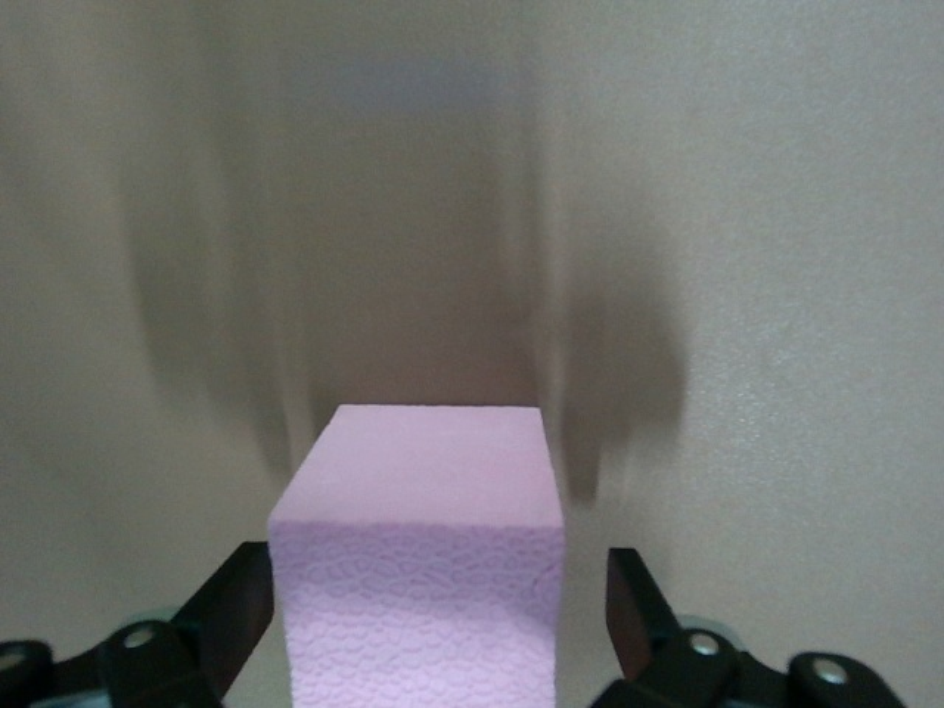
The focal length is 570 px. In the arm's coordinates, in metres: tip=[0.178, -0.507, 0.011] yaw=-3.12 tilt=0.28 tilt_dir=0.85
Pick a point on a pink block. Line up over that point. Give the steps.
Pink block: pixel (418, 527)
Where the gripper would land: (457, 535)
Offset right in the picture ≈ 0.008 m, after correcting for the viewing angle (in raw pixels, the point is left of the landing spot)
Offset up in the picture ≈ 0.046 m
Picture right, in the arm's axes = (cos(yaw), sin(yaw)) = (cos(-3.12), sin(-3.12)) = (-1.000, -0.022)
Picture up, in the arm's axes = (-sin(yaw), cos(yaw)) = (0.022, -1.000)
Move = offset right × picture right + offset up × picture up = 0.008 × (-1.000, -0.022) + 0.046 × (0.022, -1.000) = (-0.007, -0.046) m
New position = tip + move = (0.178, -0.507) + (-0.007, -0.046) = (0.171, -0.553) m
Distance to move = √((-0.007)² + (-0.046)²) = 0.047 m
Lined up already (within 0.02 m)? 0.047 ≥ 0.02, so no
